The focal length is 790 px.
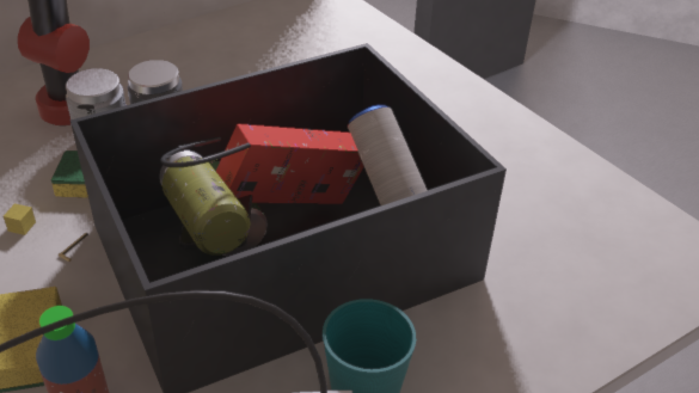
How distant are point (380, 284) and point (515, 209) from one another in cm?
27.9

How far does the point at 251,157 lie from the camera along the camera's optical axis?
0.889 metres

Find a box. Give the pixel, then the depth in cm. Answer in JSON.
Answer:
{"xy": [290, 165], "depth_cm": 93.2}

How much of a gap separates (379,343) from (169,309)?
0.711 feet

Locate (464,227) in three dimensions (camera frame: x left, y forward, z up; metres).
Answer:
(-0.125, 0.888, -0.034)

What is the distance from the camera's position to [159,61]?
1.087m

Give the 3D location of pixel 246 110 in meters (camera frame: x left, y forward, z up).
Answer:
(0.133, 1.019, 0.111)

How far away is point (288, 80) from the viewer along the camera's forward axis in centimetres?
102.3

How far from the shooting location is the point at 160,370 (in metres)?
0.787

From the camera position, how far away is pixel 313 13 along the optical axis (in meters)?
1.475

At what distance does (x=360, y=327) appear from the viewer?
31.63 inches

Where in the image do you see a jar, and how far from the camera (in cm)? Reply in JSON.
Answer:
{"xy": [204, 204], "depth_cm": 80.8}

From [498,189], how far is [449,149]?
0.091m

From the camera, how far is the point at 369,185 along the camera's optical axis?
1.094 metres

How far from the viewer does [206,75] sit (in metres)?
1.303

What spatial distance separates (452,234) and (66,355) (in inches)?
16.67

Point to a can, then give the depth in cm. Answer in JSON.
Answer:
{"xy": [385, 154], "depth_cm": 87.7}
